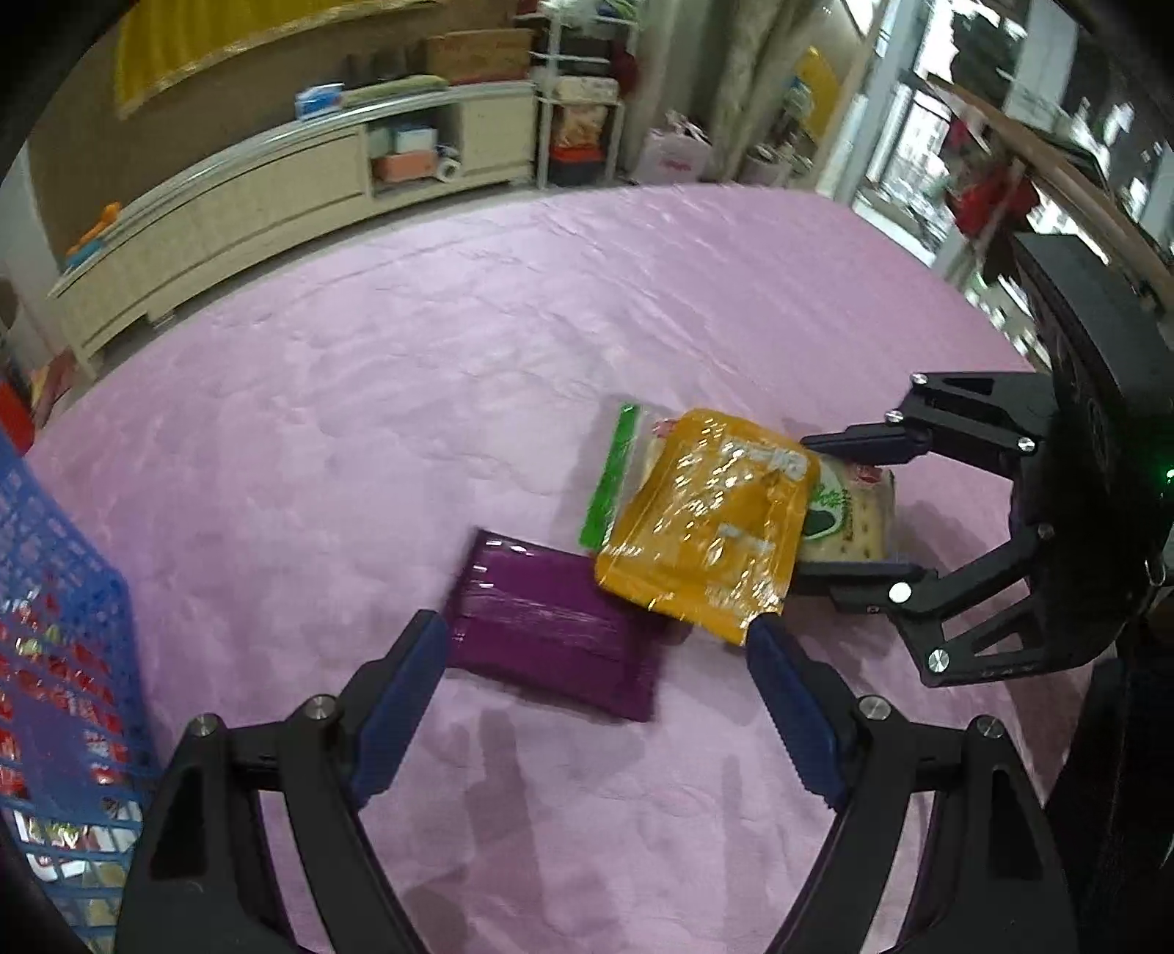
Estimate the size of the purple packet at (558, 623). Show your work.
Real span ~ 7.3 cm
Opposite edges: (452, 591), (660, 654)
Apparent span = sqrt((660 - 452)**2 + (654 - 591)**2) = 217 px
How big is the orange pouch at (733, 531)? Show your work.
Real span ~ 5.7 cm
Opposite edges: (640, 488), (794, 559)
Apparent span = sqrt((794 - 640)**2 + (559 - 488)**2) = 170 px
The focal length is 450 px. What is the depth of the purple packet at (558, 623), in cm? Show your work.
Depth = focal length * real span / apparent span = 450 * 7.3 / 217 = 15.1 cm
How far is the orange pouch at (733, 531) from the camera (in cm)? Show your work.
Depth = focal length * real span / apparent span = 450 * 5.7 / 170 = 15.1 cm
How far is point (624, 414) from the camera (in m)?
0.20
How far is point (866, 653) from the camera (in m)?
0.15
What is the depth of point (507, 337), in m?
0.22
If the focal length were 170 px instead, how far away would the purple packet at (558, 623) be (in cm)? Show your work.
Depth = focal length * real span / apparent span = 170 * 7.3 / 217 = 5.7 cm
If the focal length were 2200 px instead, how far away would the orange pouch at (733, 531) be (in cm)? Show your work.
Depth = focal length * real span / apparent span = 2200 * 5.7 / 170 = 73.8 cm
